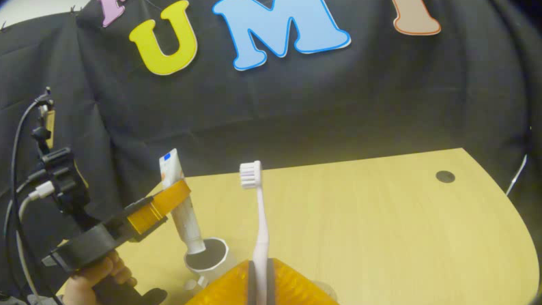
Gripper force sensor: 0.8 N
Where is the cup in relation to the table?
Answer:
The cup is on the table.
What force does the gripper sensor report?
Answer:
0.8 N
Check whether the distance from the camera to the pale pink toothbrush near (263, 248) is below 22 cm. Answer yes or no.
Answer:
yes
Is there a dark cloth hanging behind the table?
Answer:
Yes, there is.
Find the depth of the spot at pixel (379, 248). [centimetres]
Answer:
36.3
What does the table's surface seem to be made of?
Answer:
Light-coloured wood.
